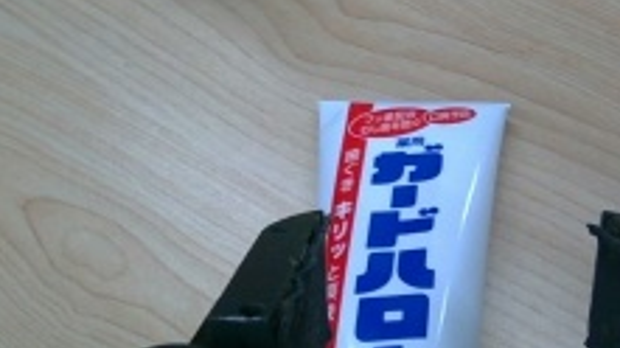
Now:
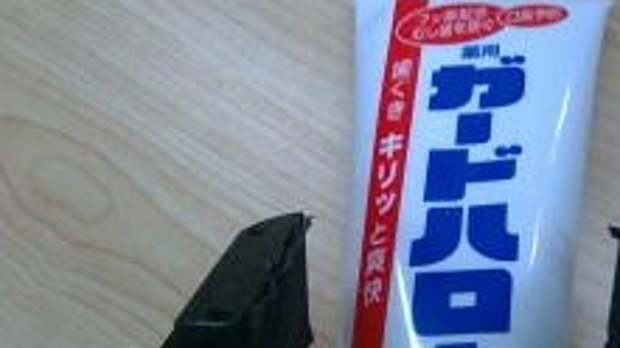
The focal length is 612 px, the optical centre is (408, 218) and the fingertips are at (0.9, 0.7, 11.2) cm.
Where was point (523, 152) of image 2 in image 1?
[439, 212]
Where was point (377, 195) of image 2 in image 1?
[332, 245]
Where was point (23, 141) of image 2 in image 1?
[57, 217]
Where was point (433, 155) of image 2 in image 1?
[373, 216]
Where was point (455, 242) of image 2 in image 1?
[388, 276]
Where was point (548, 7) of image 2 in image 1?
[460, 109]
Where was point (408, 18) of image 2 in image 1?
[357, 119]
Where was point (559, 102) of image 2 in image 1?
[470, 177]
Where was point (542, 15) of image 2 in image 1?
[457, 115]
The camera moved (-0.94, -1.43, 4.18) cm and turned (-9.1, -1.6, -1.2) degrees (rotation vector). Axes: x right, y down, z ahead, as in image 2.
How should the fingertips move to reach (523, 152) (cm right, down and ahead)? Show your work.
Same point in image 1: (439, 212)
Lens distortion: small
Without the rotation = (439, 212) rotated by (9.1, 1.6, 1.2) degrees = (458, 115)
Shift in x = 458 - 523 = -65 px
Pixels from centre = 458 - 408 = 50 px
Depth = (focal length * move right - pixels from centre * move ahead) / shift = (612 * (-0.94) - 50 * 4.18) / (-65) = (-575.28 - 209) / (-65) = -784.28 / (-65) = 12.1 cm
Right of the camera = (x - centre x) * depth / focal length = (523 - 408) * 12.1 / 612 = 2.3 cm
Down from the camera = (y - centre y) * depth / focal length = (152 - 218) * 12.1 / 612 = -1.3 cm
From the fingertips = (right, down, depth) - fingertips = (2.3, -1.3, 12.1) - (0.9, 0.7, 11.2) = (1.4, -2.0, 0.9) cm
Would closing now pinch that exact spot? maybe
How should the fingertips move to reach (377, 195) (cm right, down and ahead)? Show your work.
Same point in image 1: (332, 245)
Lens distortion: small
Without the rotation = (332, 245) rotated by (9.1, 1.6, 1.2) degrees = (349, 146)
Shift in y = 146 - 195 = -49 px
Pixels from centre = 146 - 218 = -72 px
Depth = (focal length * move down - pixels from centre * move ahead) / shift = (612 * (-1.43) - (-72) * 4.18) / (-49) = (-875.16 - (-300.96)) / (-49) = -574.2 / (-49) = 11.7 cm
Right of the camera = (x - centre x) * depth / focal length = (377 - 408) * 11.7 / 612 = -0.6 cm
Down from the camera = (y - centre y) * depth / focal length = (195 - 218) * 11.7 / 612 = -0.4 cm
From the fingertips = (right, down, depth) - fingertips = (-0.6, -0.4, 11.7) - (0.9, 0.7, 11.2) = (-1.5, -1.1, 0.5) cm
Would closing now pinch that exact spot? maybe
